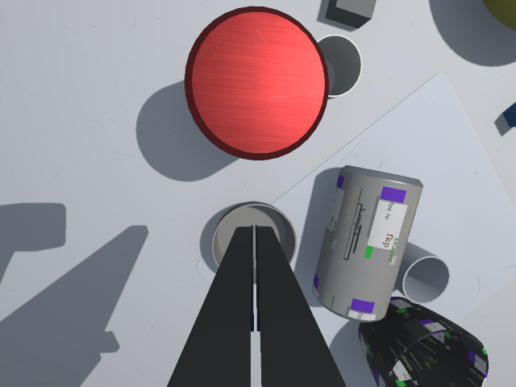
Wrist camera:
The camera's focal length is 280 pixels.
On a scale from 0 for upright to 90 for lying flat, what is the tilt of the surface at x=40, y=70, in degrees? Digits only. 90
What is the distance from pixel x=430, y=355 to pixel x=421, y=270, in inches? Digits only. 3.7
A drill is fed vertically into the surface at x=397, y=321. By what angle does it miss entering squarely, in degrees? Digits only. 81
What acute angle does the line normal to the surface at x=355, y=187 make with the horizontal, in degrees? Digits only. 31
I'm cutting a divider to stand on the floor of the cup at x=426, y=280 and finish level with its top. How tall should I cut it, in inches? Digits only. 1.6
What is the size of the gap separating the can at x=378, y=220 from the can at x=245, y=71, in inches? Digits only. 2.3
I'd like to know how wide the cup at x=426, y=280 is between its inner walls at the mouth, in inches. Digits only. 1.7
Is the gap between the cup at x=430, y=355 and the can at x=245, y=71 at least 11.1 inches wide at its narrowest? no
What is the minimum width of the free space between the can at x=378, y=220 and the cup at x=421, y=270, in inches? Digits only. 0.3
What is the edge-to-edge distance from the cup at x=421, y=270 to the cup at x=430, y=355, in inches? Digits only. 0.4
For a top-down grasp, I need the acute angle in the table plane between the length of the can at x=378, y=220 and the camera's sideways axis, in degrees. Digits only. 79
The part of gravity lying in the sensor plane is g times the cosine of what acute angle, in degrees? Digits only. 76
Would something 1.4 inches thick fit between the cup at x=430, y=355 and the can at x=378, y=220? no
